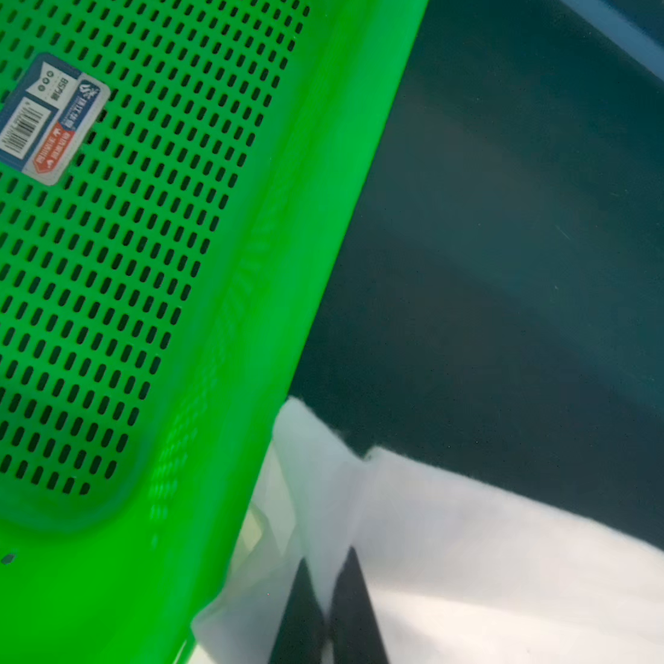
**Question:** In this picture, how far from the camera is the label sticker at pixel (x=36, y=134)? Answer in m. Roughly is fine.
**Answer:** 0.19 m or so.

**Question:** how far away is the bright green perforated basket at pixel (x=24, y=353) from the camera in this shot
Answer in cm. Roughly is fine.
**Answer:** Estimated at 18 cm.

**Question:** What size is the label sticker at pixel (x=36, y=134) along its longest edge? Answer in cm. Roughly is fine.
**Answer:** around 5 cm

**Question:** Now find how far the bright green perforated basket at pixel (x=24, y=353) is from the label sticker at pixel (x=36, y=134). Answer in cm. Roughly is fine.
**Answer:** It's about 9 cm.

